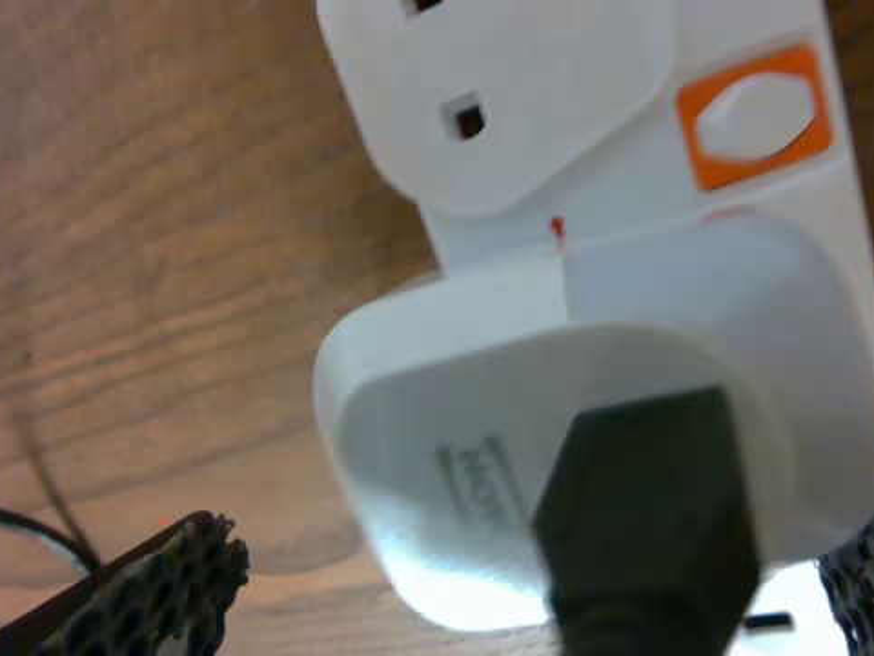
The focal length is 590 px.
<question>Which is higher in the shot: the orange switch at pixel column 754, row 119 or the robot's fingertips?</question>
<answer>the orange switch at pixel column 754, row 119</answer>
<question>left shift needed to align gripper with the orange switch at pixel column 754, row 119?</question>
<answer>no</answer>
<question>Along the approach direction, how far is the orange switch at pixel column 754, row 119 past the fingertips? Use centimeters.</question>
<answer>approx. 1.7 centimeters</answer>
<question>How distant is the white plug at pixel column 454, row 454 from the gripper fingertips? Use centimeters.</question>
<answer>approx. 3.1 centimeters</answer>
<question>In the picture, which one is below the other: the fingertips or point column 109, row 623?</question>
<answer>point column 109, row 623</answer>
